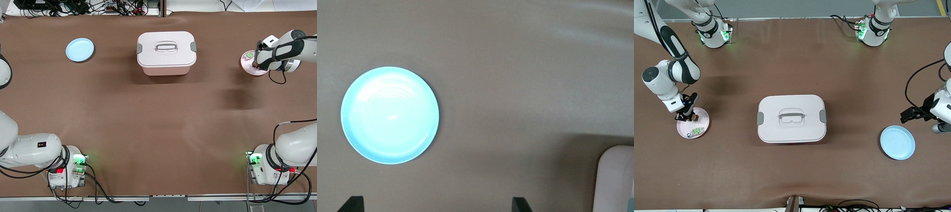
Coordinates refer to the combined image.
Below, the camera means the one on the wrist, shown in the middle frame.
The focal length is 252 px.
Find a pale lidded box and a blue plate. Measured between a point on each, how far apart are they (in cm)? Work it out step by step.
Pale lidded box: pixel (626, 198), depth ≈ 39.6 cm
Blue plate: pixel (390, 115), depth ≈ 48.9 cm
Gap across the image ≈ 42.0 cm
Depth gap = 48.9 - 39.6 = 9.3 cm
Distance = √(gap across the image² + depth gap²) = √(42.0² + 9.3²) = 43.0 cm
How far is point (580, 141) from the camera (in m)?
0.511
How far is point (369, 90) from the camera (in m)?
0.482
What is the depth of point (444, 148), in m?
0.501
